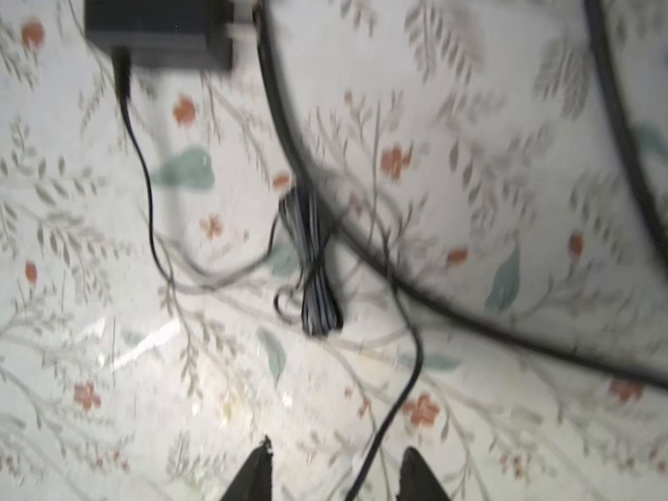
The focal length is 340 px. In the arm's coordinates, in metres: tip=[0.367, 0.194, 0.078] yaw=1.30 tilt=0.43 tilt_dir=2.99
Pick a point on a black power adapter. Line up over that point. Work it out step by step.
Black power adapter: at (158, 18)
Going straight down, the gripper lands at: (340, 379)
Error right in the picture ≈ -0.066 m
Error up in the picture ≈ 0.137 m
Picture right, in the arm's axes = (cos(yaw), sin(yaw)) = (cos(1.30), sin(1.30)) = (0.267, 0.964)
Picture up, in the arm's axes = (-sin(yaw), cos(yaw)) = (-0.964, 0.267)
Move = error right × picture right + error up × picture up = -0.066 × (0.267, 0.964) + 0.137 × (-0.964, 0.267) = (-0.150, -0.027) m
New position = tip + move = (0.367, 0.194) + (-0.150, -0.027) = (0.217, 0.167) m
Length of the move = √((-0.150)² + (-0.027)²) = 0.152 m
Lined up before the move (within 0.02 m)? 0.152 ≥ 0.02, so no
